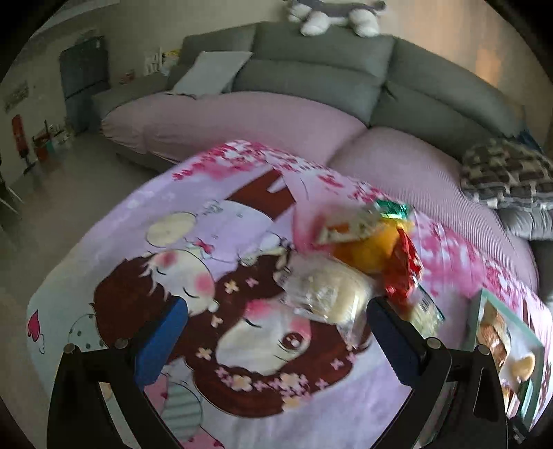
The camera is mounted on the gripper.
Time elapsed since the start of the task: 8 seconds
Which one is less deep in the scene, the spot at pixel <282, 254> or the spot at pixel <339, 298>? The spot at pixel <339, 298>.
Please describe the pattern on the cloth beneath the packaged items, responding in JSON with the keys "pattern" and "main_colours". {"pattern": "cartoon figures and flowers", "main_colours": ["pink", "brown", "white"]}
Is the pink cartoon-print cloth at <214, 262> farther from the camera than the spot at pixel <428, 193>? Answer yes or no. No.
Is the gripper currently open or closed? The gripper is open.
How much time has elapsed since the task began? 8 seconds
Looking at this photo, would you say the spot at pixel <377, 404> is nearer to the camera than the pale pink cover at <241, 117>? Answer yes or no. Yes.
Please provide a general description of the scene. The view shows an indoor room in which a surface covered with a colourful printed cloth stands in front of a long sofa. Several packaged items lie on the cloth, and a container with a green rim is visible at the right. The two fingers of a gripper extend into the view from the bottom.
